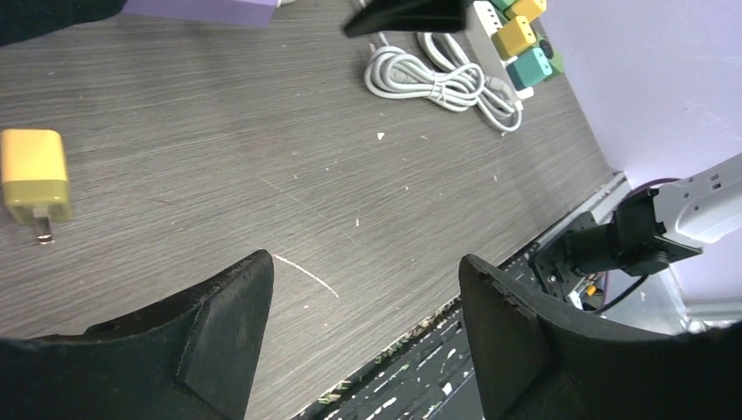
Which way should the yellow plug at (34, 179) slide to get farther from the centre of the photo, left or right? left
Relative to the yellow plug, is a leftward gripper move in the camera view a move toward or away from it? toward
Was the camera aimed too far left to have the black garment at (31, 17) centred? no
